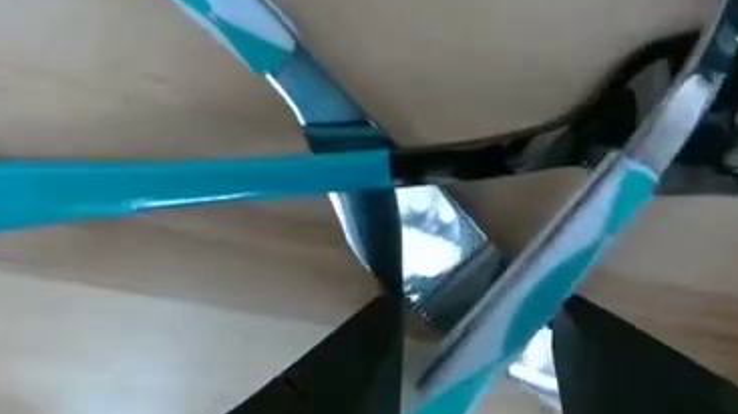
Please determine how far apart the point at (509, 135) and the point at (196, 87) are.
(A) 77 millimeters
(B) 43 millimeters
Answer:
(B) 43 millimeters
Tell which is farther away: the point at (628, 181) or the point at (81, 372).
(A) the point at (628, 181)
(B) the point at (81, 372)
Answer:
(B) the point at (81, 372)
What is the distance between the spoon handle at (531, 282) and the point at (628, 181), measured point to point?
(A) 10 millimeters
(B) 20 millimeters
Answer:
(B) 20 millimeters
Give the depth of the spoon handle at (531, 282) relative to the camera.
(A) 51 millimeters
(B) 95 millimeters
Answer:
(B) 95 millimeters
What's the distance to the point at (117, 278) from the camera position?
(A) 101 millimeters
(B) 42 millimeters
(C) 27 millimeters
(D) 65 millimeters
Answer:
(A) 101 millimeters
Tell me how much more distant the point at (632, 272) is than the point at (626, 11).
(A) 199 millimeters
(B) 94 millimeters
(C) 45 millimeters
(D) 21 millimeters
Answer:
(D) 21 millimeters
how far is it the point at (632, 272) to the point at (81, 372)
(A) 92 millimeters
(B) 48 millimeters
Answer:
(A) 92 millimeters
